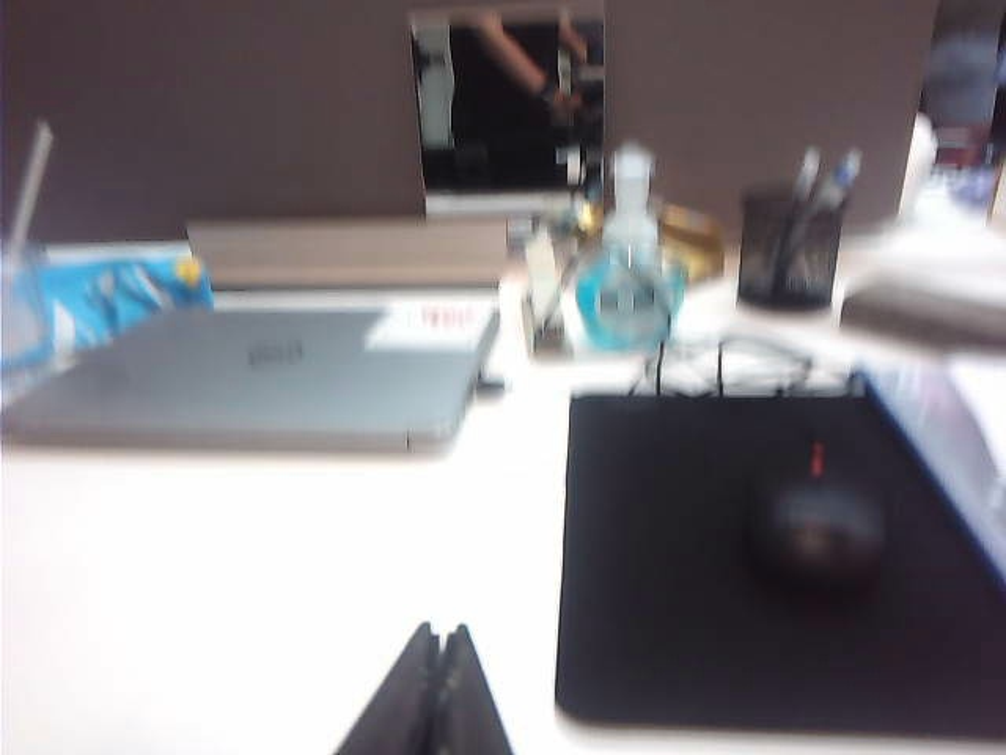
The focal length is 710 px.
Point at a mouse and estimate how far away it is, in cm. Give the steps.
Position in the image: (815, 527)
Edge pixels: (769, 487), (865, 584)
Size in pixels = √((865 - 769)² + (584 - 487)²) = 136 px
Actual size ≈ 5.9 cm
Distance from the camera = focal length · actual size / size in pixels = 710 · 5.9 / 136 = 30.8 cm
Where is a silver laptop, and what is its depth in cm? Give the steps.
Position in the image: (200, 378)
Edge pixels: (51, 379), (477, 379)
Size in pixels = 477 - 51 = 426 px
Actual size ≈ 31.5 cm
Distance from the camera = focal length · actual size / size in pixels = 710 · 31.5 / 426 = 52.5 cm
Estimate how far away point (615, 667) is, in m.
0.287
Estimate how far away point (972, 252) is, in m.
0.776
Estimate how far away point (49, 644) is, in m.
0.318
